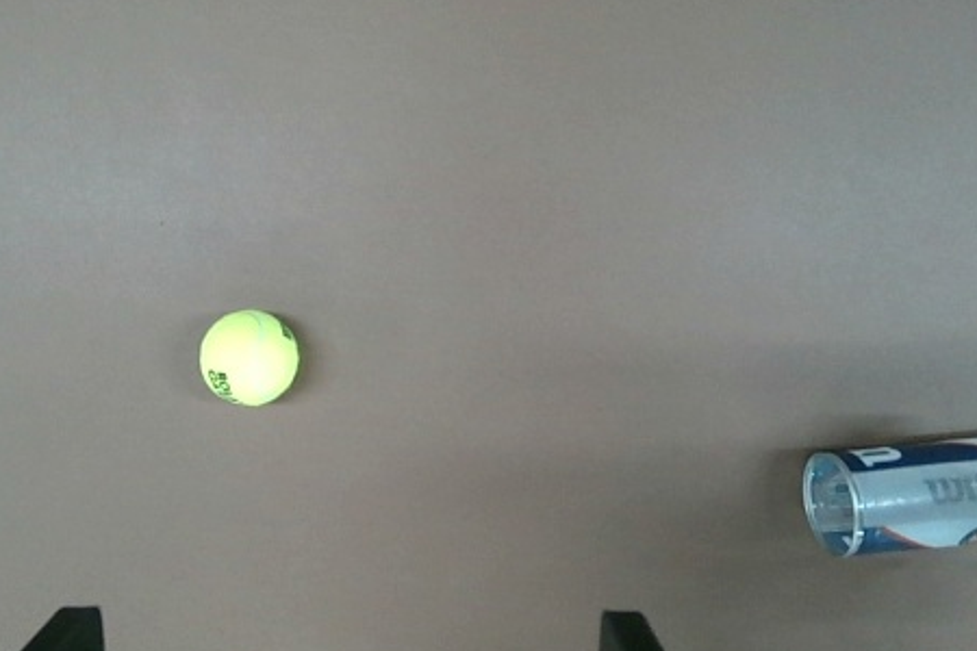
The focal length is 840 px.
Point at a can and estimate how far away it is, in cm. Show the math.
Location: (934, 493)
Opposite edges: (927, 442), (938, 547)
Size in the image = sqrt((938 - 927)^2 + (547 - 442)^2) = 106 px
Physical size: about 7.3 cm
Distance = focal length * physical size / size in the image = 840 * 7.3 / 106 = 57.8 cm
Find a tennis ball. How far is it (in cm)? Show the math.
Location: (250, 354)
Opposite edges: (200, 358), (298, 358)
Size in the image = 298 - 200 = 98 px
Physical size: about 6.7 cm
Distance = focal length * physical size / size in the image = 840 * 6.7 / 98 = 57.4 cm
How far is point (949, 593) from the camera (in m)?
0.650
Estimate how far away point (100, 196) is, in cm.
61.8
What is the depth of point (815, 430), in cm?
63.7
